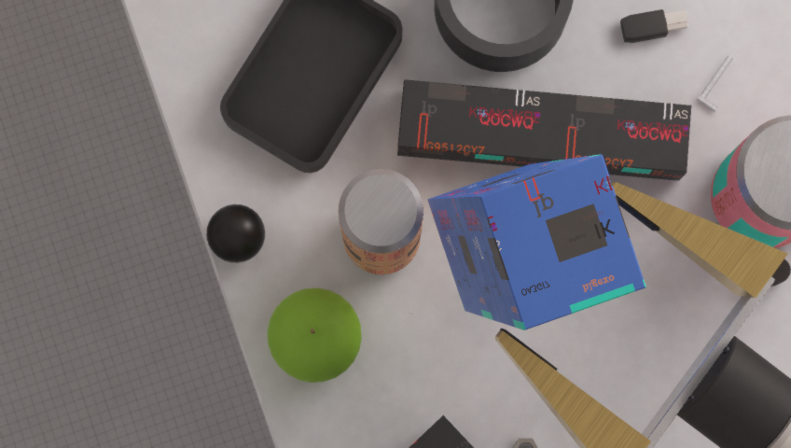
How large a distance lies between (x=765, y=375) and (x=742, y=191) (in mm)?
176

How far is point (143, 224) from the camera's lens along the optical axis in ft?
7.293

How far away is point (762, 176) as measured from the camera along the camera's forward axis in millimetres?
1238

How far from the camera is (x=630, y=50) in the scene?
1361 mm

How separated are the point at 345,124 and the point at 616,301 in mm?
221

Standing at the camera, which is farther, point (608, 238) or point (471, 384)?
point (471, 384)

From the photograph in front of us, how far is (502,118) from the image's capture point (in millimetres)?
1317

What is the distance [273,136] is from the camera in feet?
4.427

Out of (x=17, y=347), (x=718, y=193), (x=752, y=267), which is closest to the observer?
(x=752, y=267)

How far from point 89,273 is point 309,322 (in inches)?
38.66

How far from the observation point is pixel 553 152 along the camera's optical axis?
1.314 meters

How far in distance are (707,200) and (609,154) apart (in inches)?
3.32

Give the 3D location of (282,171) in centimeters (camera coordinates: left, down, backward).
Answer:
(7.8, -3.6, -134.9)

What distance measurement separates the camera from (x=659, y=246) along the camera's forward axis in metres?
1.343

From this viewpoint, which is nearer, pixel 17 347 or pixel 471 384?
pixel 471 384

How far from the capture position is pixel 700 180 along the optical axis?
134.9 centimetres

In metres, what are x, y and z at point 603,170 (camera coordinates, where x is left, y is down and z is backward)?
(-0.107, -0.028, -1.006)
